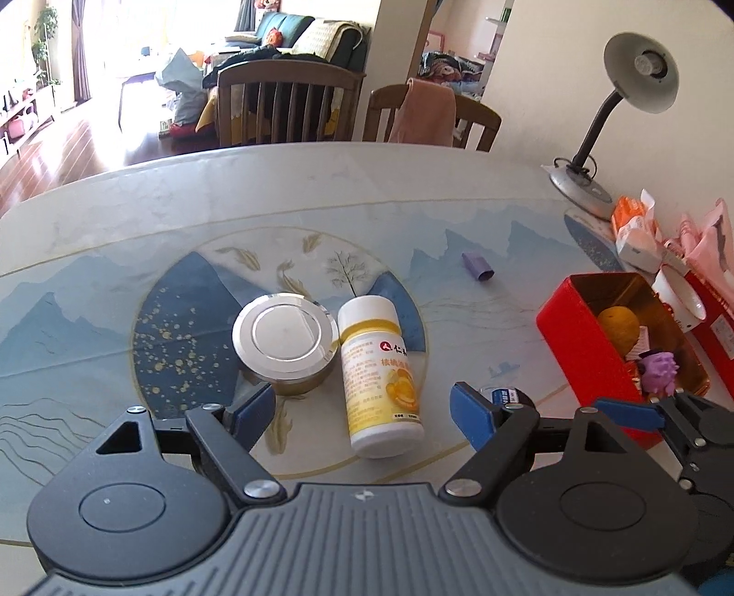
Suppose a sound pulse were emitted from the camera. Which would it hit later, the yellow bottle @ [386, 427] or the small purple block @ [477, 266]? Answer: the small purple block
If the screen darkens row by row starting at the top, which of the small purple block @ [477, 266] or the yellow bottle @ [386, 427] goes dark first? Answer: the small purple block
